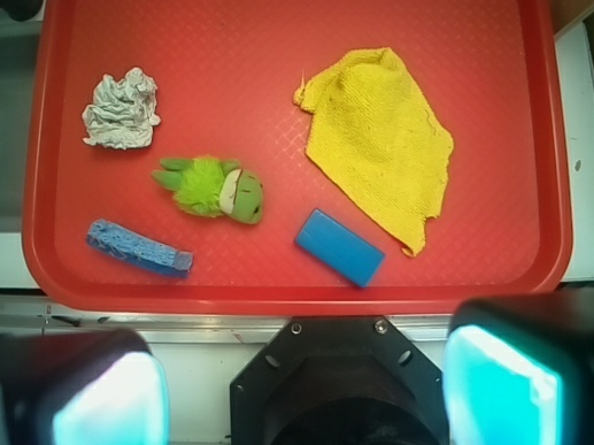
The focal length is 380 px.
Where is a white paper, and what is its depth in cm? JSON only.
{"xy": [121, 112], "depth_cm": 27.8}
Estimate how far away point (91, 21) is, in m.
0.296
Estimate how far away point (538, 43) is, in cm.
29.2
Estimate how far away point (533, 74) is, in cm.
29.4
